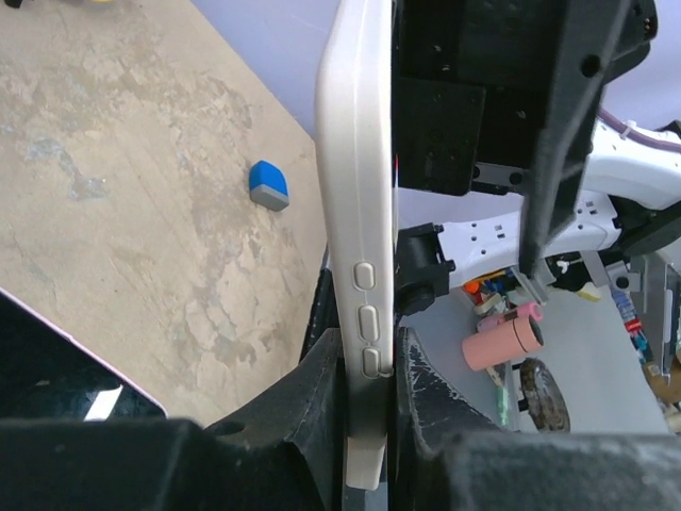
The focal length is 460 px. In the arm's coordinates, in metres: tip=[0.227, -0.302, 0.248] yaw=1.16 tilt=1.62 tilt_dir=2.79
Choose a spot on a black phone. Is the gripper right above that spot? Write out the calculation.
Black phone: pixel (19, 373)
Spot straight below the gripper: (23, 498)
Offset right in the picture ≈ -0.037 m
Offset up in the picture ≈ 0.053 m
Picture right, in the arm's axes = (cos(yaw), sin(yaw)) = (cos(1.16), sin(1.16)) = (0.399, 0.917)
Picture up, in the arm's axes = (-sin(yaw), cos(yaw)) = (-0.917, 0.399)
Move = offset right × picture right + offset up × picture up = -0.037 × (0.399, 0.917) + 0.053 × (-0.917, 0.399) = (-0.063, -0.013) m
Goal = tip + move = (0.227, -0.302) + (-0.063, -0.013) = (0.164, -0.315) m
Length of the move = √((-0.063)² + (-0.013)²) = 0.064 m
Lined up (within 0.02 m)? 0.064 ≥ 0.02, so no
